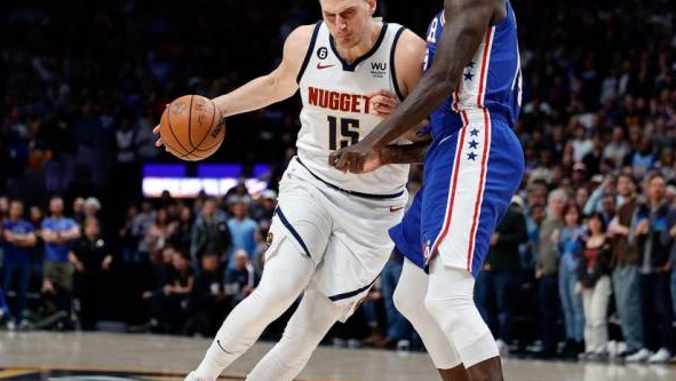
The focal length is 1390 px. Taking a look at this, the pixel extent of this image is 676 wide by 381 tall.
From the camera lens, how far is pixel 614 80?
68.0 ft

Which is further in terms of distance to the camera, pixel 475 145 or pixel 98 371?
pixel 98 371

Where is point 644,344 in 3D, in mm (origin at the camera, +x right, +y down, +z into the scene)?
(3380, 1702, 15201)

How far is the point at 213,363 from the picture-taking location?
586cm

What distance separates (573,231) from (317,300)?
10197mm

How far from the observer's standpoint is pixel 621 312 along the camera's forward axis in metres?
15.2

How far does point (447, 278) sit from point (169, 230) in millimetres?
14817

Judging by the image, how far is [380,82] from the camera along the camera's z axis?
19.9 feet

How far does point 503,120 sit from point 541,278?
10.7m

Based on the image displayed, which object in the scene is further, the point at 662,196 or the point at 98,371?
the point at 662,196

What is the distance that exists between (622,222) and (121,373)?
6.42 m

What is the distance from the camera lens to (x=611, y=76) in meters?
20.9

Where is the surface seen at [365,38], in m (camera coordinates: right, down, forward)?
(0.12, -0.66, 6.03)

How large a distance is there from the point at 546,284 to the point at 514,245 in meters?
0.60

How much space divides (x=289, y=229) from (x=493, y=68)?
1.10 m

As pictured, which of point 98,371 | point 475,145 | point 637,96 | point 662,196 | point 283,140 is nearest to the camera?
point 475,145

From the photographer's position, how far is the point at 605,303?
15419 millimetres

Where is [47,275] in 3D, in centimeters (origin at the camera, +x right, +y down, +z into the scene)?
(-420, 122, 2012)

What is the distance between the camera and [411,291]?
584 cm

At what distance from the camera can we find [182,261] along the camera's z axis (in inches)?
761

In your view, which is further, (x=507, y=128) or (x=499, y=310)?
(x=499, y=310)

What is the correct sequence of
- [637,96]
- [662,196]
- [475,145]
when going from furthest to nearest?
[637,96] > [662,196] > [475,145]

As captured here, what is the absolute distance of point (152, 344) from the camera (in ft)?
53.0
